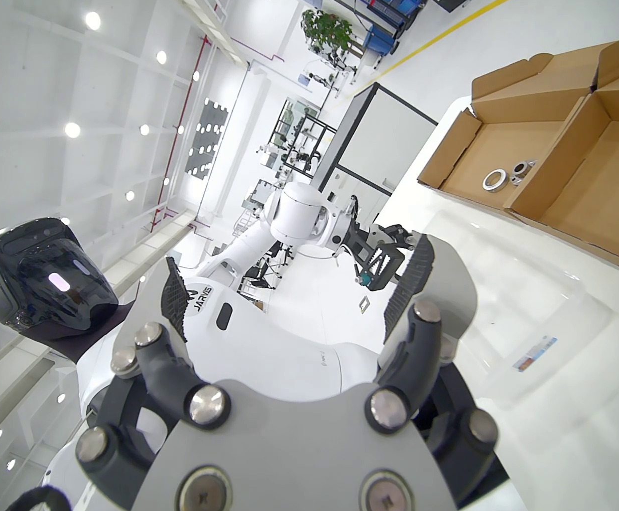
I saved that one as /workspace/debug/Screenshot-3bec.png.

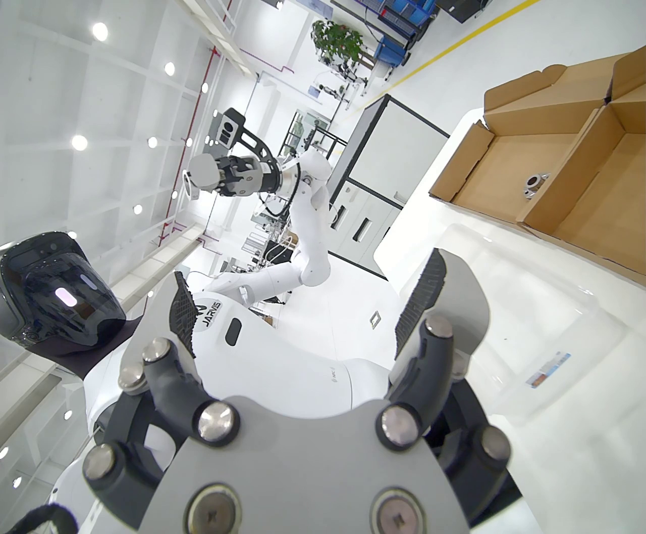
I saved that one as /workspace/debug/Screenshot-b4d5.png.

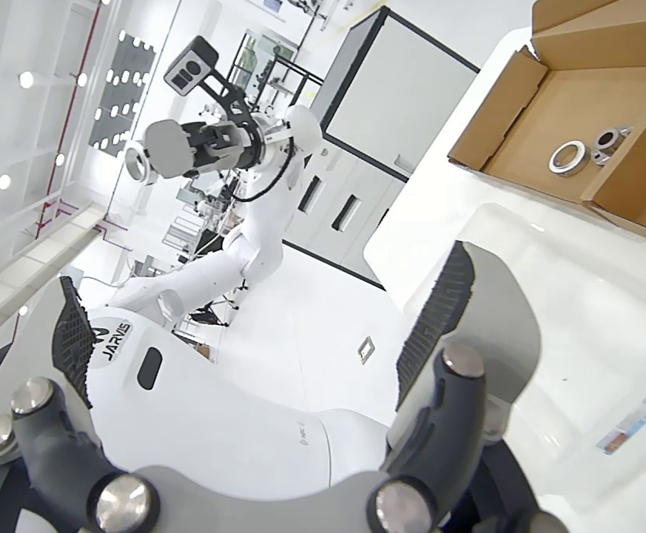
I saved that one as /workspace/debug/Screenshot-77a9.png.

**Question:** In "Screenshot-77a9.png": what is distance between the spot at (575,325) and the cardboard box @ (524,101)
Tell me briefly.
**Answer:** Roughly 0.42m.

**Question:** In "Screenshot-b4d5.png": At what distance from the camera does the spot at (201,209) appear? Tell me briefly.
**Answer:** 5.92m or so.

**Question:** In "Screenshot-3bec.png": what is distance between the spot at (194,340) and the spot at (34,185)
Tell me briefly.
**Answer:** About 4.26m, straight-line.

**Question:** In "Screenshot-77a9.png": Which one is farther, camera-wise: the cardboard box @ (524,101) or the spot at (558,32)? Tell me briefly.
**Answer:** The cardboard box @ (524,101) lies farther out.

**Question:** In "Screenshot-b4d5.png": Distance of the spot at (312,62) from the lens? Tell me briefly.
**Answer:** 5.02m.

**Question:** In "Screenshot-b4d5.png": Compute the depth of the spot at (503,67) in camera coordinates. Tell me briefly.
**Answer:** Depth: 1.69m.

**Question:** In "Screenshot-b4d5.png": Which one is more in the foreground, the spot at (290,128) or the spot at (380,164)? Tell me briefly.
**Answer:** Closer: the spot at (380,164)

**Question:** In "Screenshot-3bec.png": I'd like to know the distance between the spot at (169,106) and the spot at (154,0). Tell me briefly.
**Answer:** 1.79m

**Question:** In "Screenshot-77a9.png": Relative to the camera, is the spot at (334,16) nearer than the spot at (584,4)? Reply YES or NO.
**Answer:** NO.

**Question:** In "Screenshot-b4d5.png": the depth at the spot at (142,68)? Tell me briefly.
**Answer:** About 3.42m.

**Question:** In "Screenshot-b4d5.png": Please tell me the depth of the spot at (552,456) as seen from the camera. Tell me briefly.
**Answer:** Approximately 0.27m.

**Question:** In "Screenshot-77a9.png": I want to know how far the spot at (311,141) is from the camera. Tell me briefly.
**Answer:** Roughly 0.54m from the viewpoint.

